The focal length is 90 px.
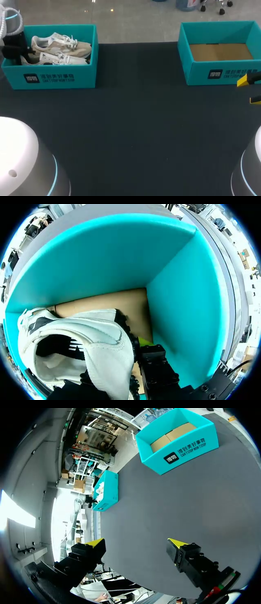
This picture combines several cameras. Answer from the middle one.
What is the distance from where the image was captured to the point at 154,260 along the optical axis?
6.1cm

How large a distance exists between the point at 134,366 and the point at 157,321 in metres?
0.113

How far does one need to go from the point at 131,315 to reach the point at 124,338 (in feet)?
0.253

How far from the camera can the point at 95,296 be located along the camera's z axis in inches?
6.00

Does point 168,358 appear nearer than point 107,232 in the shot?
No

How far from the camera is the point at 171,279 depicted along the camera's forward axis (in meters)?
0.067

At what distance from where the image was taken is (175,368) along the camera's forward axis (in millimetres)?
69

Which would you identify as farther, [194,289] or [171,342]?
[171,342]

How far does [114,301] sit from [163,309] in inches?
3.51

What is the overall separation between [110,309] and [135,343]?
6.6cm

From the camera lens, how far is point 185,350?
5.4 cm

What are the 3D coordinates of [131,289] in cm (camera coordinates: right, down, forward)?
(0.4, -2.6, 14.9)

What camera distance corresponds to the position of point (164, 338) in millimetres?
100

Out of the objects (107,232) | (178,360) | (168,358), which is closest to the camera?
(107,232)

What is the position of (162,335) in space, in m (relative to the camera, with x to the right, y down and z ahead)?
(0.044, 0.043, 0.106)

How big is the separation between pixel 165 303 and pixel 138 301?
0.069m

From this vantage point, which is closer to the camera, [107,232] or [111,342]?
[107,232]

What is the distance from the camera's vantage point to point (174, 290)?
6.6 cm

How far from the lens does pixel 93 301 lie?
0.151 metres

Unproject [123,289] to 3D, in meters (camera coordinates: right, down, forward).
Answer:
(-0.010, -0.024, 0.138)

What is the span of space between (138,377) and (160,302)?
0.174 meters

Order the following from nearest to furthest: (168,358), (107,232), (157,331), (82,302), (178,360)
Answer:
(107,232), (178,360), (168,358), (157,331), (82,302)

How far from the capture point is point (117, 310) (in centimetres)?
14.6
